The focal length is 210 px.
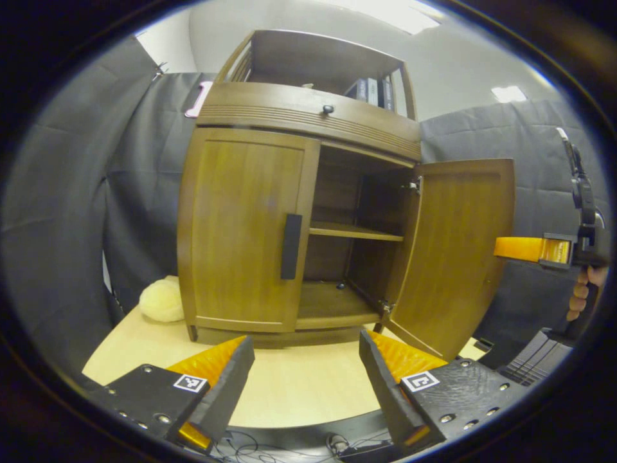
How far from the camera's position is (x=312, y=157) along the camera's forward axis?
1.411 ft

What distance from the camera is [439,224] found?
0.433 meters

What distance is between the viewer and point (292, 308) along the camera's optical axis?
481 millimetres

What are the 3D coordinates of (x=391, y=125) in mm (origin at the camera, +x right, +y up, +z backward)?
(227, 330, -460)

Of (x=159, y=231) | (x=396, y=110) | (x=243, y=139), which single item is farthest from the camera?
(x=159, y=231)

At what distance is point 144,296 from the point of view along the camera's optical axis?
479 mm

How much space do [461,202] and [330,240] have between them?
0.562 meters

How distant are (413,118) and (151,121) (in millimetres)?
1199

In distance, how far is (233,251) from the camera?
0.426 metres

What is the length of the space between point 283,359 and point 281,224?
0.431 metres

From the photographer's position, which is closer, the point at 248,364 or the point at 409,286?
the point at 248,364

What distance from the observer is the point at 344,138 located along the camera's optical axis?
0.435 metres

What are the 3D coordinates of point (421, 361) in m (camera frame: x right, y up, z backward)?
(0.069, -0.088, -0.086)

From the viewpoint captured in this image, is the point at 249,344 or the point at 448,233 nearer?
the point at 249,344

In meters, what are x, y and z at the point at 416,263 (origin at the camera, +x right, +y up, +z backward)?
(0.292, -0.097, -0.497)

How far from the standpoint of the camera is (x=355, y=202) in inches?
32.63

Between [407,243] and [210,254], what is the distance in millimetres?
508

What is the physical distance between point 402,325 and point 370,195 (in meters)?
0.531

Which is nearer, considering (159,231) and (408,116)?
(408,116)

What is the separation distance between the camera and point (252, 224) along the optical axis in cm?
42.4

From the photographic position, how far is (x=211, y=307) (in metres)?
0.436

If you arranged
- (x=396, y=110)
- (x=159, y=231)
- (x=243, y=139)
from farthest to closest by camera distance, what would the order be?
(x=159, y=231) > (x=396, y=110) > (x=243, y=139)

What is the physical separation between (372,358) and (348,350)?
0.563m
